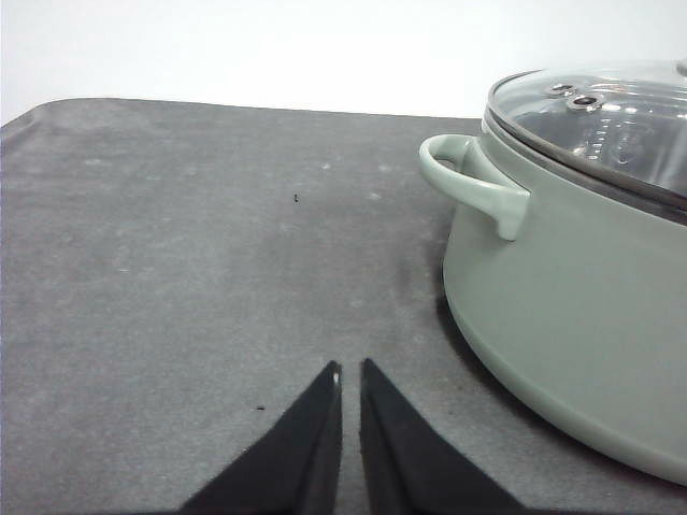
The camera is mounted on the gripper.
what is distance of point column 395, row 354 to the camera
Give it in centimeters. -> 29.6
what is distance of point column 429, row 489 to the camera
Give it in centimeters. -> 7.5
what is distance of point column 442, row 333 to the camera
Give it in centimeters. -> 31.4
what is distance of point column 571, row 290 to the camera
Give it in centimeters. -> 20.7
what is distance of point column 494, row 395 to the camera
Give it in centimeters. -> 27.3
